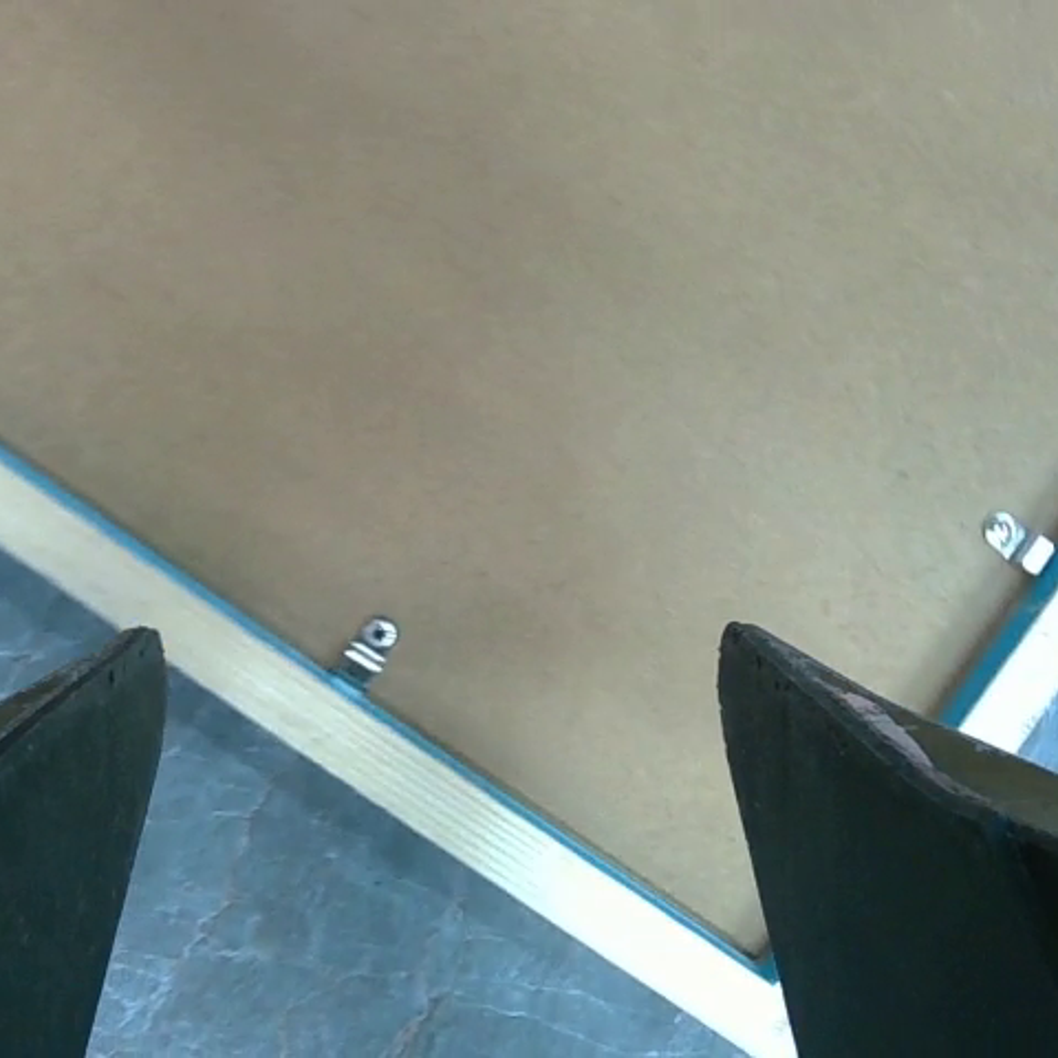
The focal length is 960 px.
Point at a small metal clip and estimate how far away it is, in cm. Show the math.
Position in the image: (1023, 549)
Opposite edges: (983, 522), (1048, 563)
Size in pixels = sqrt((1048 - 983)**2 + (563 - 522)**2) = 77 px
Physical size ~ 1.7 cm
Depth = focal length * physical size / size in pixels = 960 * 1.7 / 77 = 21.2 cm
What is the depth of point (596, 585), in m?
0.21
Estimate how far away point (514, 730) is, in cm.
21.2
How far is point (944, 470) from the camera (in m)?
0.21
